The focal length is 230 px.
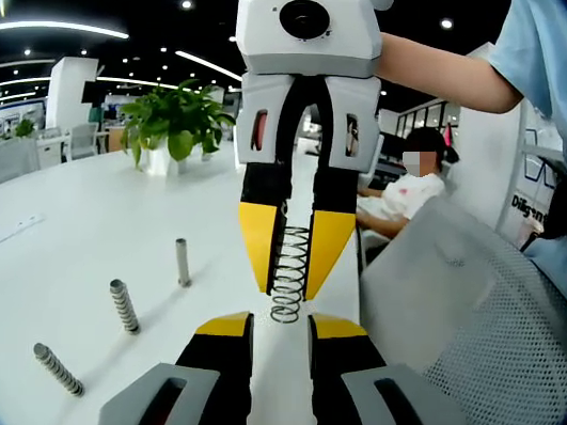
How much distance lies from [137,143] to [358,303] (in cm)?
69.6

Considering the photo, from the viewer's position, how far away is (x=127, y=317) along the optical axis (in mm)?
144

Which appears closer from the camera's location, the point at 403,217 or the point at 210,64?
the point at 403,217

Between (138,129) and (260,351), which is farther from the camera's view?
(138,129)

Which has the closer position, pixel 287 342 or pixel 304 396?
pixel 304 396

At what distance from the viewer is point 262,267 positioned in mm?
113

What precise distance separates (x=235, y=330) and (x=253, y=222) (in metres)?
0.054

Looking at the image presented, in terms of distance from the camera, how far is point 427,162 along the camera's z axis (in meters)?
0.931

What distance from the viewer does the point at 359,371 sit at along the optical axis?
58mm

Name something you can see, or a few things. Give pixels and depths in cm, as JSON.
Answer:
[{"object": "bare pin", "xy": [182, 262], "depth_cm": 22.0}]

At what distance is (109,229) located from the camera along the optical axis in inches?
11.70

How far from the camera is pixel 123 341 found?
0.456ft

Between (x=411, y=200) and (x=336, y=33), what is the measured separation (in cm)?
97.0

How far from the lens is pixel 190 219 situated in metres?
0.390

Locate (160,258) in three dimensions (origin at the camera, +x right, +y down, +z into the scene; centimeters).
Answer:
(-16.3, 6.1, 26.6)

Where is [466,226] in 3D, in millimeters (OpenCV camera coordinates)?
(193, 14, 181)

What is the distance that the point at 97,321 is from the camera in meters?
0.144

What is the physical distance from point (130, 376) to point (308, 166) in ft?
3.874
